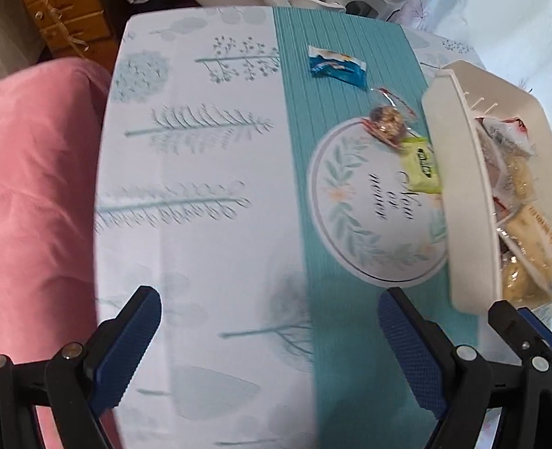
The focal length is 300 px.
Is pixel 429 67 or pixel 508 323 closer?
pixel 508 323

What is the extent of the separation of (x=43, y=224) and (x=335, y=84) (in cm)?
49.5

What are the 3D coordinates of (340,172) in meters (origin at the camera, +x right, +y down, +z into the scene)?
(0.070, -0.055, 0.313)

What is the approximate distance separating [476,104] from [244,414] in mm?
519

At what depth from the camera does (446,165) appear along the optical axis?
1.020 ft

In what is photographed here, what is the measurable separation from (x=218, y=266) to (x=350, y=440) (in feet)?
0.784

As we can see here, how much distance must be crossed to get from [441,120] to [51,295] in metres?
0.620

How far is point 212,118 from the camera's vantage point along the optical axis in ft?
0.991

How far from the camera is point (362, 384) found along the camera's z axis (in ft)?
0.880

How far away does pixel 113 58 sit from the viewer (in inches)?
40.52

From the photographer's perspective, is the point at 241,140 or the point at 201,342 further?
the point at 241,140

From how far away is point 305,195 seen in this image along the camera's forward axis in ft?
0.985

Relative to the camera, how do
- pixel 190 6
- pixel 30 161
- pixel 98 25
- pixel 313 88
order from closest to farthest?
pixel 313 88
pixel 30 161
pixel 98 25
pixel 190 6

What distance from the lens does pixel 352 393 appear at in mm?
264

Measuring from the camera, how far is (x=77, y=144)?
0.453 metres

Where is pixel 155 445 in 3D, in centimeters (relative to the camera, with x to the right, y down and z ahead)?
(-11.9, 22.7, 22.0)

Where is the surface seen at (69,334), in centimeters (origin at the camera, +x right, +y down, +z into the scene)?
(-33.6, 18.6, 37.5)

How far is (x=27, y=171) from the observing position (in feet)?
1.214

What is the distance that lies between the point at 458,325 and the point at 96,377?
37.0 centimetres

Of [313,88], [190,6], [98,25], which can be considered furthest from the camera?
[190,6]

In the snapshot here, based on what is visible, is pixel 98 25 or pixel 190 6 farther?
pixel 190 6

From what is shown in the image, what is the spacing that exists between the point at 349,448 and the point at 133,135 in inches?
16.39

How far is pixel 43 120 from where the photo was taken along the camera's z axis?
390 millimetres
